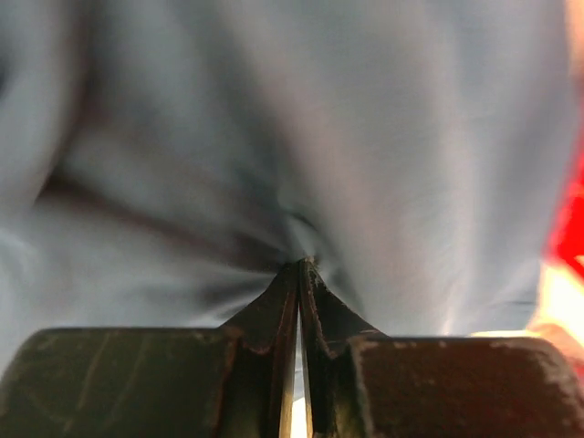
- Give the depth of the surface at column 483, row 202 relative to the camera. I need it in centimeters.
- Approximately 15.5 cm.
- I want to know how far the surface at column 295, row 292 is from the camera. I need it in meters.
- It's 0.107 m away.
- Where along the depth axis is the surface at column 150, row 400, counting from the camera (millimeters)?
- Maybe 30 mm.
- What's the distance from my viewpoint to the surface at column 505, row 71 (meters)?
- Estimated at 0.131 m.
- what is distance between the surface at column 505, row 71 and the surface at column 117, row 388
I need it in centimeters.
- roughly 15.3 cm
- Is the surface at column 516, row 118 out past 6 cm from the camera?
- yes
